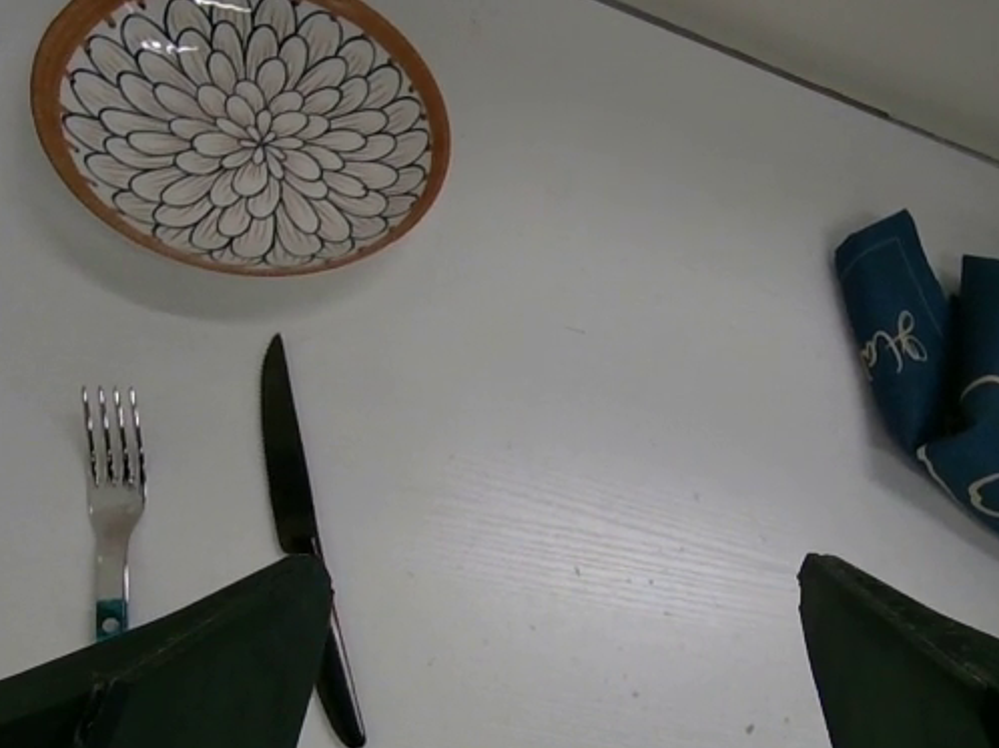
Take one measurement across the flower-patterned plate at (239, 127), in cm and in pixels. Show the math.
Actual span: about 20.2 cm
Opposite edges: (37, 134), (450, 134)
Span in pixels = 450 - 37 = 413 px
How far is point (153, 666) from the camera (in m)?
0.091
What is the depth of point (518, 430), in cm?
44.4
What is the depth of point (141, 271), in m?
0.402
